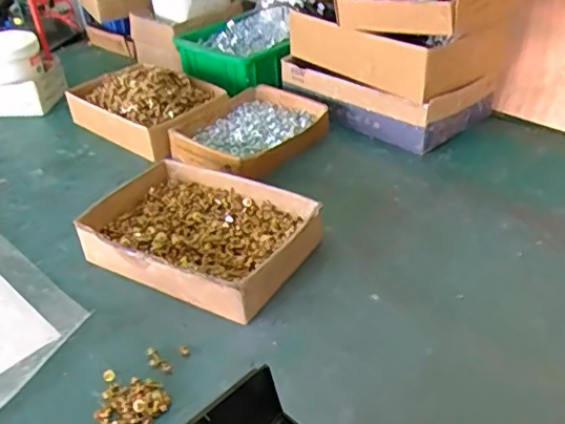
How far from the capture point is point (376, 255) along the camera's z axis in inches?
22.93

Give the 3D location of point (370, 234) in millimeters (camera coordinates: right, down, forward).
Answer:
(91, 23, 610)

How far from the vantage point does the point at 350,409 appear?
439mm

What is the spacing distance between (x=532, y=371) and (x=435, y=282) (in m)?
0.119

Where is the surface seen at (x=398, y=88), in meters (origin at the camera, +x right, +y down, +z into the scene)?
(0.142, -0.151, 0.719)

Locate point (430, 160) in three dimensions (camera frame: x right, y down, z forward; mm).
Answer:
(182, -64, 724)

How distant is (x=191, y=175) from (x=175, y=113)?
15.4 cm

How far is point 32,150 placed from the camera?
2.536 ft

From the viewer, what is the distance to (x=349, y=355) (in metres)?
0.479

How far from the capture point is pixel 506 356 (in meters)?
0.471

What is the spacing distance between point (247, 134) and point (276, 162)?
0.210ft

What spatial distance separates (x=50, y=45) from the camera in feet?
3.336

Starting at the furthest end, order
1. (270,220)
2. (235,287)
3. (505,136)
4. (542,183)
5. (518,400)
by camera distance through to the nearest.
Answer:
(505,136) → (542,183) → (270,220) → (235,287) → (518,400)

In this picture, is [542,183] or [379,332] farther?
[542,183]

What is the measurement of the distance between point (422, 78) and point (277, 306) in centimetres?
33.5

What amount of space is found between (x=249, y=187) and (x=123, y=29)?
59.3 centimetres

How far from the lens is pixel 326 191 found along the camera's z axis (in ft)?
2.222

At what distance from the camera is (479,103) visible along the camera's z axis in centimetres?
78.0

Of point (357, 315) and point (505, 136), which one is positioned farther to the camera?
point (505, 136)

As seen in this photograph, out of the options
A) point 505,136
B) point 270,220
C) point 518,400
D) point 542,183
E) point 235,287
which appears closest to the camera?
point 518,400

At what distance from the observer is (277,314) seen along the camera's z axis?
523 millimetres

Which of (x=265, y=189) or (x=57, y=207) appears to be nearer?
(x=265, y=189)

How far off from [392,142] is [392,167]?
0.061m
